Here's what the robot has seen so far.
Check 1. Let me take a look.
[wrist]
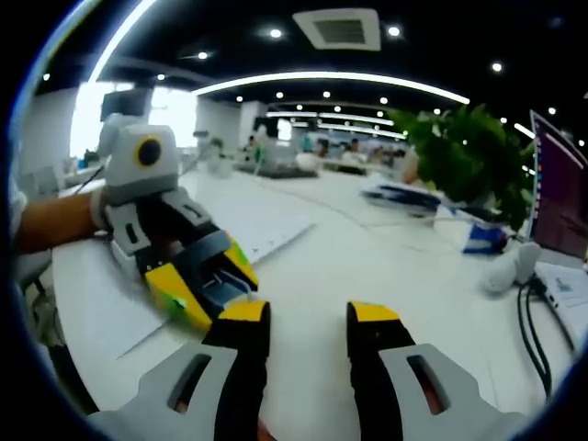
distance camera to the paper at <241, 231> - 24 cm
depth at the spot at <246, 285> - 12 cm
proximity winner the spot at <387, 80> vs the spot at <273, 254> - the spot at <273, 254>
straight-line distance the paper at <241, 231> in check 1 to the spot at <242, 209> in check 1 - 9 cm
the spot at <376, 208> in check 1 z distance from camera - 42 cm
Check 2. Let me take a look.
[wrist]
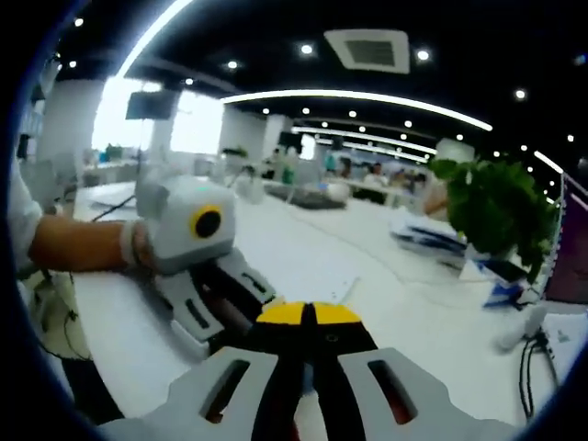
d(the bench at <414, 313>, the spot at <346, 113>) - 592 cm
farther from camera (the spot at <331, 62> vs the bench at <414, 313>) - the spot at <331, 62>
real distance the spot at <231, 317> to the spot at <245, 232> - 24 cm
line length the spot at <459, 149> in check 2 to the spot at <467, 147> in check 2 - 30 cm
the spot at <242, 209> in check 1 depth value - 32 cm
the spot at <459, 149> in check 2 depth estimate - 404 cm
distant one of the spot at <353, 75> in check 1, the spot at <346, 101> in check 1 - the spot at <346, 101> in check 1
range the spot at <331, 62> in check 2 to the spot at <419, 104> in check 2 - 199 cm
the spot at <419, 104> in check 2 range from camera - 306 cm
